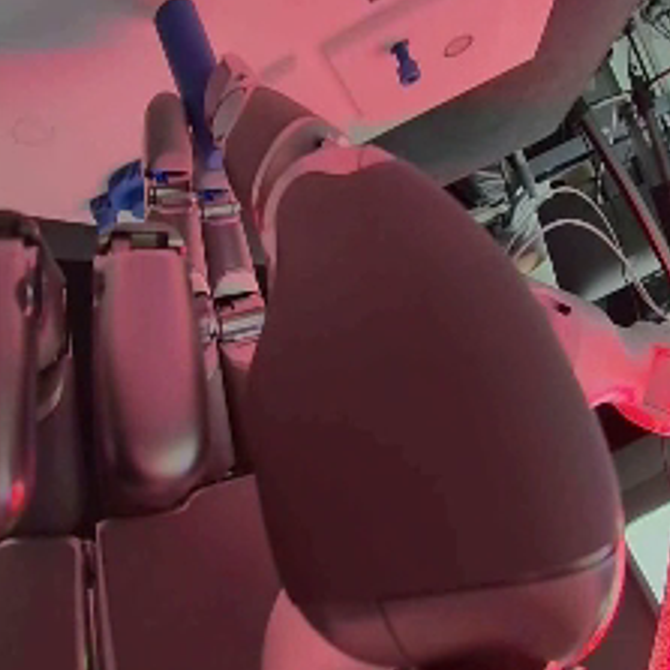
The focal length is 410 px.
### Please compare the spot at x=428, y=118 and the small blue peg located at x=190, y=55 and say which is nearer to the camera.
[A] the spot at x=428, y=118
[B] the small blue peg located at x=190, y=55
B

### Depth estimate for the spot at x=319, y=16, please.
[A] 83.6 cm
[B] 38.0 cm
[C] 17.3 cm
C

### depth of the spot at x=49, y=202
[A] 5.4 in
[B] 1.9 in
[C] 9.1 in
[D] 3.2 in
C

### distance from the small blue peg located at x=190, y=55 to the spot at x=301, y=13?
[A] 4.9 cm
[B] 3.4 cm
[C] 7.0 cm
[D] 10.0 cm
C

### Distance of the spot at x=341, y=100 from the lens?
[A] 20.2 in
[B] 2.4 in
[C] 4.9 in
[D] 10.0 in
D

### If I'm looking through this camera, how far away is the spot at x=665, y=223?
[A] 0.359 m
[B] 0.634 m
B

